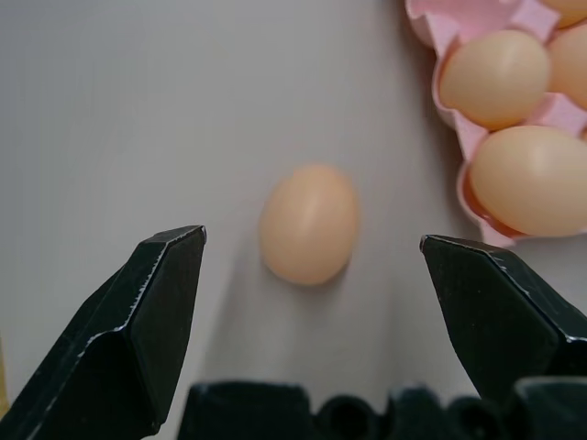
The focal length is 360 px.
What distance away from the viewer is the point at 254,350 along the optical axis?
0.453 feet

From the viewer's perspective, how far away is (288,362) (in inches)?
5.42

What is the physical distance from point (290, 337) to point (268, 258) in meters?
0.03

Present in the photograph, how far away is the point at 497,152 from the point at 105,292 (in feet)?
0.45

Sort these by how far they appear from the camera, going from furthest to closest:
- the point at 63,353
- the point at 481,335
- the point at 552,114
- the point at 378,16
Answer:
1. the point at 378,16
2. the point at 552,114
3. the point at 481,335
4. the point at 63,353

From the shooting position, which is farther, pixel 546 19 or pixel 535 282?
pixel 546 19

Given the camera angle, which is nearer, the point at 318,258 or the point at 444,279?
the point at 444,279

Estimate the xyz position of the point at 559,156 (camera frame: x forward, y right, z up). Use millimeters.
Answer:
(128, 96, 23)

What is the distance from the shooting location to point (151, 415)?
0.06m

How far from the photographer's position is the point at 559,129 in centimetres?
13.5

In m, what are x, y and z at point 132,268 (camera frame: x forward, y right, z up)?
(0.067, -0.029, -0.009)

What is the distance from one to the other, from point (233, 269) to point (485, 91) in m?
0.12

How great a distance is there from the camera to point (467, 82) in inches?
5.62

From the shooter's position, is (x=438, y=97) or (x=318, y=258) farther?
(x=438, y=97)

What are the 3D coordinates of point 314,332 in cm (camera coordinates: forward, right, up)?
(14.1, 0.9, -4.4)

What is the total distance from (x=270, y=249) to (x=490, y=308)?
7.7 cm

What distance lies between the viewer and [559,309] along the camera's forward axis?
60mm

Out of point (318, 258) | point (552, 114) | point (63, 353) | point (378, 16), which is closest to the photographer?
point (63, 353)

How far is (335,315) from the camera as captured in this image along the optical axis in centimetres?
14.3

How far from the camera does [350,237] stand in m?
0.13

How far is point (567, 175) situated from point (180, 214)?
14.5cm

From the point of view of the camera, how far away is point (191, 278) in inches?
3.51
